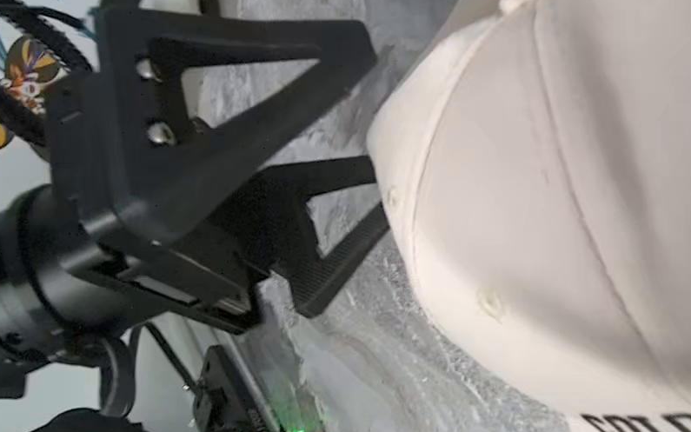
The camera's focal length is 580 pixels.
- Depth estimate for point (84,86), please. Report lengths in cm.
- around 17.7 centimeters
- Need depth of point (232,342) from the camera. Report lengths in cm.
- around 45.7 centimeters
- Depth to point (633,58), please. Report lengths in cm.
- around 12.0 centimeters
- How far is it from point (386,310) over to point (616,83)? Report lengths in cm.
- around 20.1 centimeters
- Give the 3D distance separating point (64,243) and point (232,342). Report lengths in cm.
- around 27.1 centimeters
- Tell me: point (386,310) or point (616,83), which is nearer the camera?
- point (616,83)
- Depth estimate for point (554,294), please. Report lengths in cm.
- around 12.3 centimeters
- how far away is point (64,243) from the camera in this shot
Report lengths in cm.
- around 19.8 centimeters
